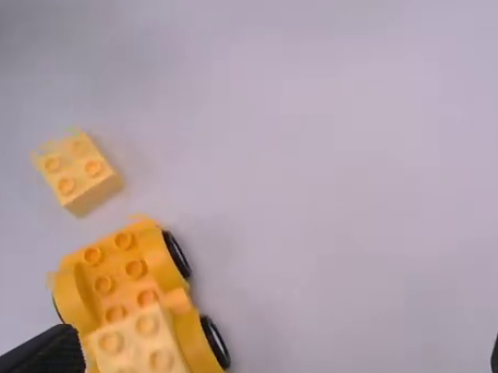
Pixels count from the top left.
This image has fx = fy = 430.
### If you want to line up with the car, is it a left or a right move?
left

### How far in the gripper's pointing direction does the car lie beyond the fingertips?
9.2 centimeters

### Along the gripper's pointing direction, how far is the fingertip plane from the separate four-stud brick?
14.0 centimeters

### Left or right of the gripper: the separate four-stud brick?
left

